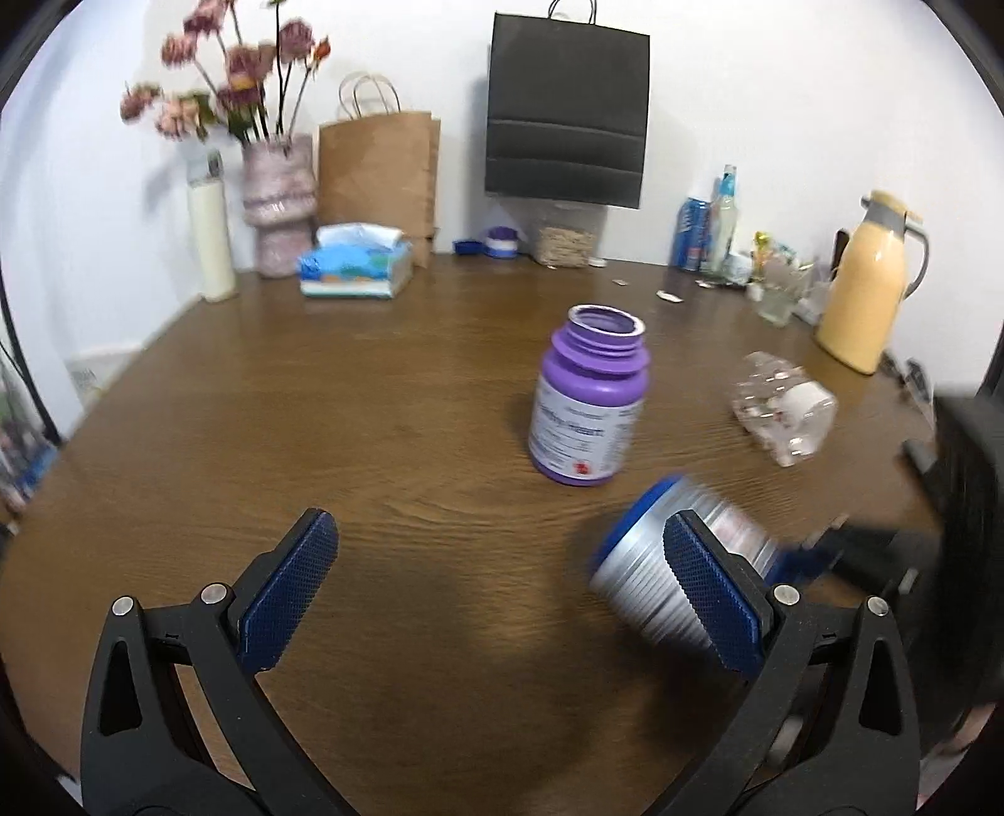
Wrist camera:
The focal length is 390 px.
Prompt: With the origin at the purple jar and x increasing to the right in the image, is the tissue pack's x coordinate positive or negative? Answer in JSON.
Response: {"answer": "negative"}

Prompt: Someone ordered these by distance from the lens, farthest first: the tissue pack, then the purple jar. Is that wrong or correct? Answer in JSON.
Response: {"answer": "correct"}

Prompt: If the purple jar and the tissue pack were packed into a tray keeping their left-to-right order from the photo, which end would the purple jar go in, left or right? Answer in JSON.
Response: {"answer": "right"}

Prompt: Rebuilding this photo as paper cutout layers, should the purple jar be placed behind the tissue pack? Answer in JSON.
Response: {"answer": "no"}

